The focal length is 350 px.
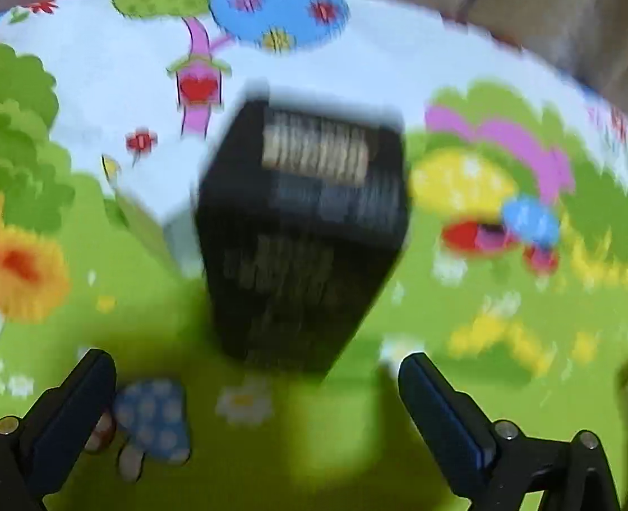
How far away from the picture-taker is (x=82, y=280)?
0.408ft

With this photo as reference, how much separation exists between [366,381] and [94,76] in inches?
8.77

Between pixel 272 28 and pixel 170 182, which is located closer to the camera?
pixel 170 182

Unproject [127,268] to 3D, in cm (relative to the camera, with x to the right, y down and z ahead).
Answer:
(-8.0, 0.6, 13.3)

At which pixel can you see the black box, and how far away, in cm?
(301,235), 5.6 cm

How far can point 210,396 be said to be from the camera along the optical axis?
0.110m

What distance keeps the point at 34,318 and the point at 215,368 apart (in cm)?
8.2

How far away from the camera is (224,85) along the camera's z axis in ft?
0.621

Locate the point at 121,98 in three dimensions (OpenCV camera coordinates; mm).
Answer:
(-110, -94, 166)

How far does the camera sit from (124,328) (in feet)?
0.385

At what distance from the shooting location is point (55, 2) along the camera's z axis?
158 mm

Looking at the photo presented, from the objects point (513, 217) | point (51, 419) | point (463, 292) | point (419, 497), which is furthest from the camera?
point (513, 217)

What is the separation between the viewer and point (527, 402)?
4.98 inches

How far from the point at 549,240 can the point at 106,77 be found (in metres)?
0.300

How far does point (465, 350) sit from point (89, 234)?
17.7cm

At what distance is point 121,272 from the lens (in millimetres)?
131

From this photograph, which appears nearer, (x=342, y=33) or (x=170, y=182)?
(x=170, y=182)

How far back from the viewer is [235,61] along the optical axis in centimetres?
19.3
